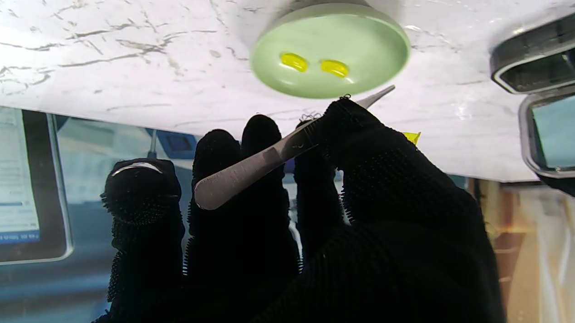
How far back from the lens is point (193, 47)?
18.3 centimetres.
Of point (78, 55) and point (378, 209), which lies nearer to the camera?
Point (378, 209).
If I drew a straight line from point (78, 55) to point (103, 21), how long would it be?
6.4 centimetres.
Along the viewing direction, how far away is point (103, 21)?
15.7 centimetres.
